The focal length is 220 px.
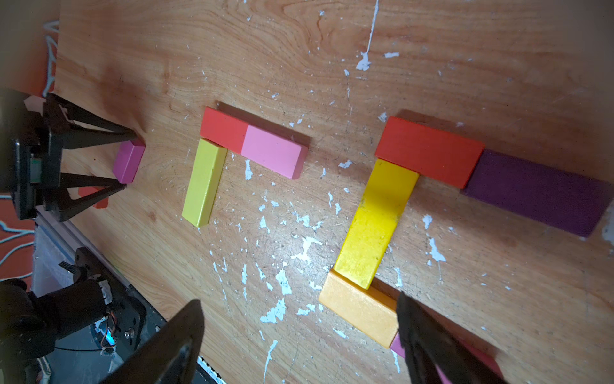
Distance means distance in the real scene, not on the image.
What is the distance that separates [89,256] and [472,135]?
0.550 m

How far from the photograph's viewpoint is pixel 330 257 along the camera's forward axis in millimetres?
192

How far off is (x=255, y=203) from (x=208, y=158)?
0.069m

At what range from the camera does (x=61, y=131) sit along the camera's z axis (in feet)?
0.726

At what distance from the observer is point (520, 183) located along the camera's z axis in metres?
0.125

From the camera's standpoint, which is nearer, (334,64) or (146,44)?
(334,64)

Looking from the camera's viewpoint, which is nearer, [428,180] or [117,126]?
[428,180]

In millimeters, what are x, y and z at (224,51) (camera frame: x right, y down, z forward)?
(-82, -137, 233)

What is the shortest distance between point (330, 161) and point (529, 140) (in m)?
0.129

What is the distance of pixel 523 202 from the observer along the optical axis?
0.125 metres

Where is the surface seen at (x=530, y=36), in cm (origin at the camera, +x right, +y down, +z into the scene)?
(14.1, -8.6, 13.2)

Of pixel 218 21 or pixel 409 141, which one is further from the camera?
pixel 218 21

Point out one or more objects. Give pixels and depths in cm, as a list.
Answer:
- orange-red block (429, 152): 14.4 cm
- orange block (356, 312): 16.8 cm
- dark purple block (534, 192): 12.3 cm
- brighter yellow bar (375, 226): 16.0 cm

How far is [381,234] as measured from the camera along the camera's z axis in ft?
0.520

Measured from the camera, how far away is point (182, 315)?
0.082 m

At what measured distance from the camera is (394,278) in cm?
17.0

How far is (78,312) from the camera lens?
0.302 meters

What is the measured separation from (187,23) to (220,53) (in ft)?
0.219
